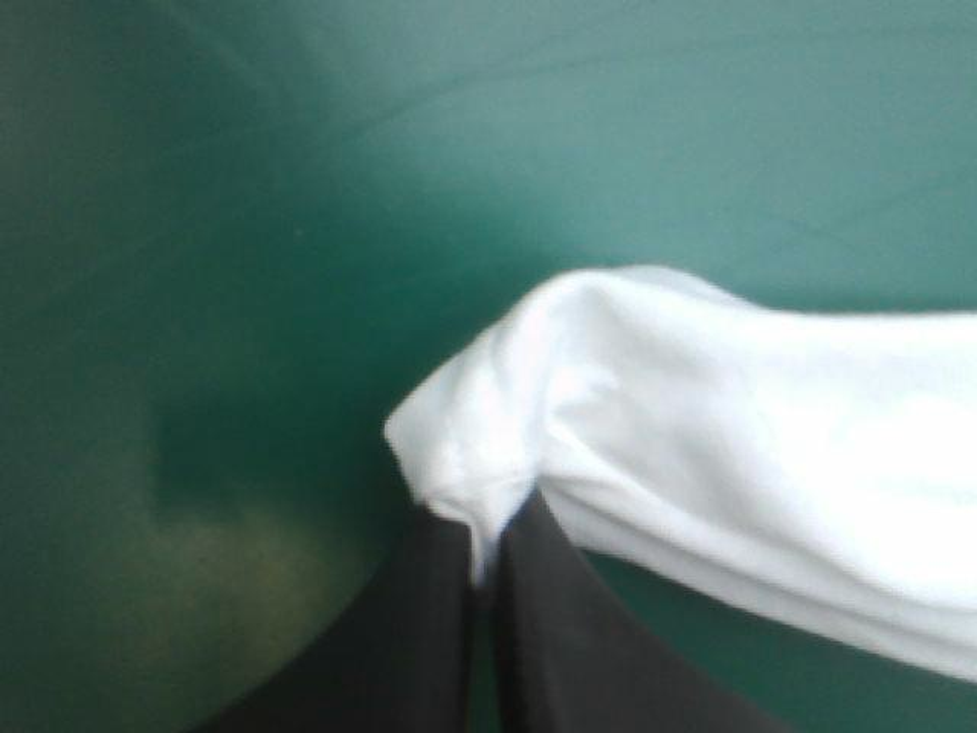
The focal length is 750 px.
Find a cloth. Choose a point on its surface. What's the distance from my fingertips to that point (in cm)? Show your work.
Where the fingertips would meet: pixel (492, 527), depth ≈ 12.0 cm
Cloth: pixel (779, 458), depth ≈ 11.5 cm
Forward = object depth − fingertip depth = 11.5 − 12.0 = -0.5 cm
Right of the fingertips ≈ 4.3 cm
Down from the fingertips ≈ -1.2 cm
Distance = √(forward² + right² + down²) = √((-0.5)² + 4.3² + (-1.2)²) = 4.5 cm
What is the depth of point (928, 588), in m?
0.12
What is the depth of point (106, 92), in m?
0.11
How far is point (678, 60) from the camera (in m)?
0.11
